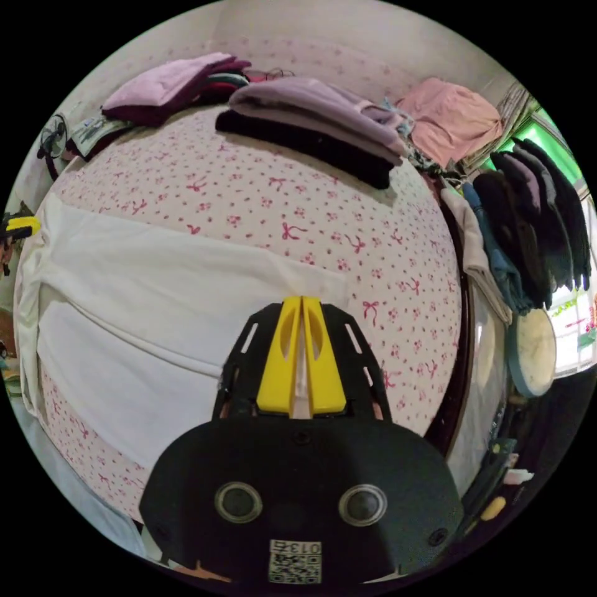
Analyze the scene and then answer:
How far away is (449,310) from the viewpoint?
22.9 cm

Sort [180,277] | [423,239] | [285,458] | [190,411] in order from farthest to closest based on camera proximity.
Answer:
[423,239] > [180,277] > [190,411] > [285,458]

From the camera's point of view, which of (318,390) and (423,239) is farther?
(423,239)

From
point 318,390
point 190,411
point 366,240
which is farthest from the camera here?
point 366,240

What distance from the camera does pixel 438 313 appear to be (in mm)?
219

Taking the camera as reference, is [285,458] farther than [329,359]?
No

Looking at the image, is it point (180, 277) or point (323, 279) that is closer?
point (180, 277)

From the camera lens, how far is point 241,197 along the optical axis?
18.4cm

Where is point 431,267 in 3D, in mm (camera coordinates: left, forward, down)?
(-222, 240, -58)

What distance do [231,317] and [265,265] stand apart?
0.057 m

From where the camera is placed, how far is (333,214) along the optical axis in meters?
0.209

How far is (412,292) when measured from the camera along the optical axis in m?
0.212

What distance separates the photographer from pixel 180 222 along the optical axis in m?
0.157

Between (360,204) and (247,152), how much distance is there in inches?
7.67

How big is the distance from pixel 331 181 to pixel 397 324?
22.7 cm

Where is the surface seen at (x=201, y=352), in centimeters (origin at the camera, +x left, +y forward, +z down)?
(8.3, 13.1, 4.3)

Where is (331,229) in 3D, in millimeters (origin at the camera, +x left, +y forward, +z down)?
(-39, 201, -89)

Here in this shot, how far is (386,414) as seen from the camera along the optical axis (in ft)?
0.177

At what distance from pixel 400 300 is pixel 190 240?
25.3cm

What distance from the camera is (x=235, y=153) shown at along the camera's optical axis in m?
0.202

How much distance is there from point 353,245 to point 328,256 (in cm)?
4.1

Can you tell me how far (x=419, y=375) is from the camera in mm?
184

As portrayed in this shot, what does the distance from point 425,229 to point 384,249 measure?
15.0cm
